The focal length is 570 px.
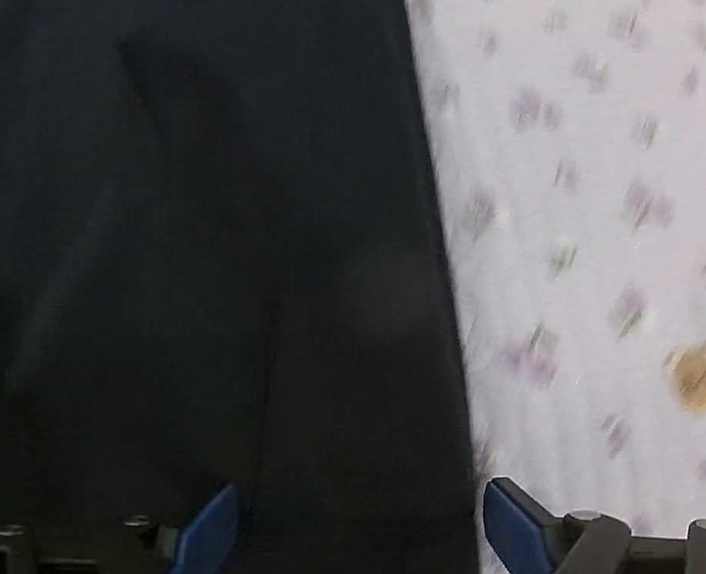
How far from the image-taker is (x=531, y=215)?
210 mm

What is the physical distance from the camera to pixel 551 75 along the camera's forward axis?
0.231 metres

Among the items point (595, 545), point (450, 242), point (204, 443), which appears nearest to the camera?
point (595, 545)

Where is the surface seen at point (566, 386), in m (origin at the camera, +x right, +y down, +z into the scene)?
(0.075, 0.034, 0.187)

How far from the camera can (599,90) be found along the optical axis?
0.739ft

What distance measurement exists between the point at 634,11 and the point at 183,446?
0.281 meters

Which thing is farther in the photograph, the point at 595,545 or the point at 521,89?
the point at 521,89

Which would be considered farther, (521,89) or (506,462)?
(521,89)

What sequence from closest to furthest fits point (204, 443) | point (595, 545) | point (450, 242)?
1. point (595, 545)
2. point (204, 443)
3. point (450, 242)

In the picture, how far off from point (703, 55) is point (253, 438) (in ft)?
0.867

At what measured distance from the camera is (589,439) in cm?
18.0

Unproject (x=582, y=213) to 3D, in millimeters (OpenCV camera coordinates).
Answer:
(88, -30, 207)

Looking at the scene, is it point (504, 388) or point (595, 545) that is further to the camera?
point (504, 388)

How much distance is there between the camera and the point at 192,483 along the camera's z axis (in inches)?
6.37

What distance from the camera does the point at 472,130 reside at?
8.92 inches

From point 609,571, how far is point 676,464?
12.8cm

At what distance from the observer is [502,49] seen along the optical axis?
239mm

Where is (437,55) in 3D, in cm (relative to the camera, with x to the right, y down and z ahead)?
(3.7, -10.6, 24.3)

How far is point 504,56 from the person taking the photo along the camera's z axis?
0.238 m

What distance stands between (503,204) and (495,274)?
29 mm

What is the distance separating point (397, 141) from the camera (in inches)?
8.53

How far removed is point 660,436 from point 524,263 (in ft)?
0.266
